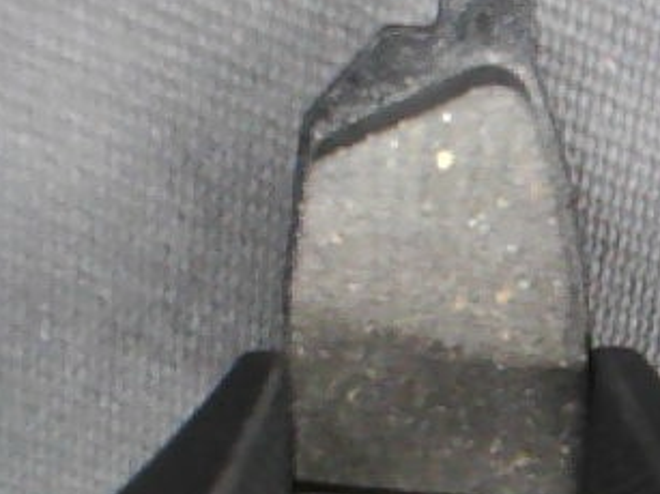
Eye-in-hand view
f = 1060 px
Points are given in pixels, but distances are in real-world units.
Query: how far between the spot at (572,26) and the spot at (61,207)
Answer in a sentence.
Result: They're about 0.068 m apart.
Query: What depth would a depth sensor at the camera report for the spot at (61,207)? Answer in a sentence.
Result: I'd say 0.138 m.
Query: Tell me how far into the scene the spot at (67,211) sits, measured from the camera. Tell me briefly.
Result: Close to 0.138 m.
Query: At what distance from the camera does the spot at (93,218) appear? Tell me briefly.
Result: Close to 0.138 m.
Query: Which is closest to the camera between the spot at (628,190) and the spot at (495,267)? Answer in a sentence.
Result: The spot at (495,267) is closest.
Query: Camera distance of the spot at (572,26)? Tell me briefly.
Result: About 0.130 m.
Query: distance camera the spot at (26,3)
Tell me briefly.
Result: 0.130 m from the camera.
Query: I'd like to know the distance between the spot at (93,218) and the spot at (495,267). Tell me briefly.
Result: Around 0.054 m.
